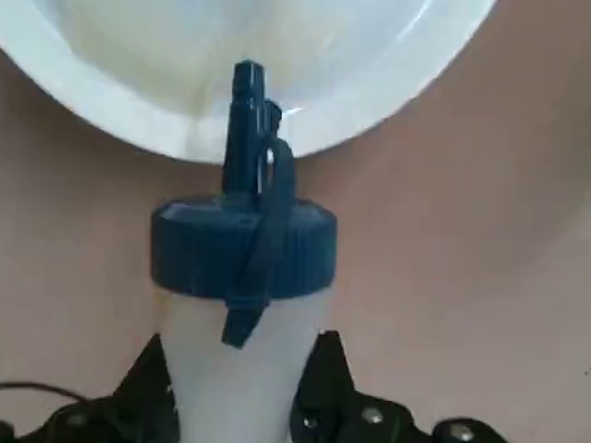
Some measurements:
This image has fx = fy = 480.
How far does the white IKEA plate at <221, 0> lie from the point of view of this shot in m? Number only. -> 0.159
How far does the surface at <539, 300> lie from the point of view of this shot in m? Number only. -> 0.386
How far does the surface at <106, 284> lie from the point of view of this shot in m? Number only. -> 0.221
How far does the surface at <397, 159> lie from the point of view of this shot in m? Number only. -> 0.239
